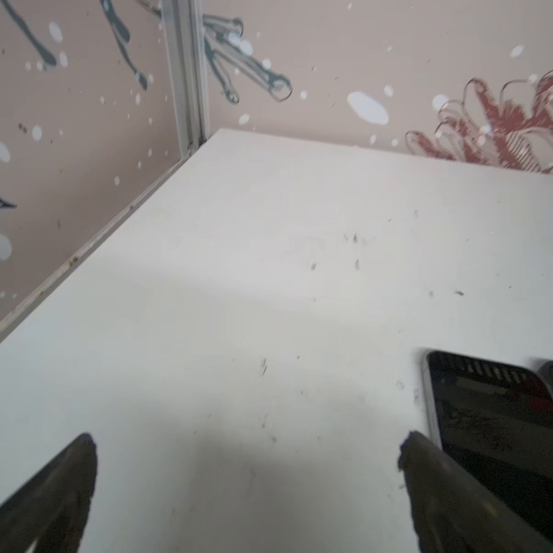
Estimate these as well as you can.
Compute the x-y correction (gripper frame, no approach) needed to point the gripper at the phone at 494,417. Right by 14.5 centimeters, down by 6.5 centimeters
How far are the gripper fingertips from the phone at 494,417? About 17.0 centimeters
